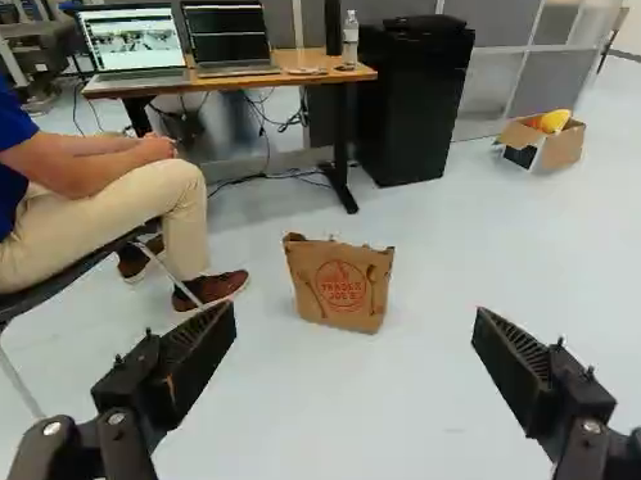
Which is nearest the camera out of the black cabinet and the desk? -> The desk is closer to the camera.
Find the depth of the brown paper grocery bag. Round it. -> Somewhere near 1.1 m.
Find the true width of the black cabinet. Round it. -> 0.6 m, roughly.
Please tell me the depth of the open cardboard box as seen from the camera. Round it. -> The depth is 2.0 m.
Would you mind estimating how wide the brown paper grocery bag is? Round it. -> It's about 0.3 m across.
